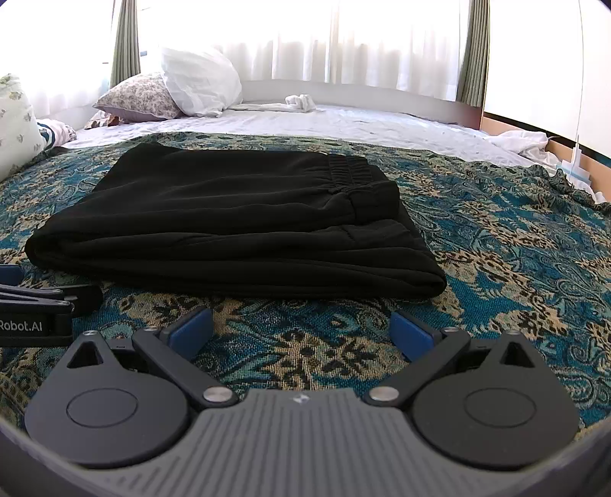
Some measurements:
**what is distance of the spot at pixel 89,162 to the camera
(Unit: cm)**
about 44.0 cm

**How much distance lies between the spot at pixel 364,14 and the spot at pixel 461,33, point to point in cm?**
about 61.8 cm

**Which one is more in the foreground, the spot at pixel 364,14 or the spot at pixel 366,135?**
the spot at pixel 366,135

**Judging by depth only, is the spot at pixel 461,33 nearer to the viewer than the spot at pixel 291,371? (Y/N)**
N

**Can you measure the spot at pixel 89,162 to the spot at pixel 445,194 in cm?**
about 63.3 cm

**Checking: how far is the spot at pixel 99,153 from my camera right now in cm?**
about 50.2 cm

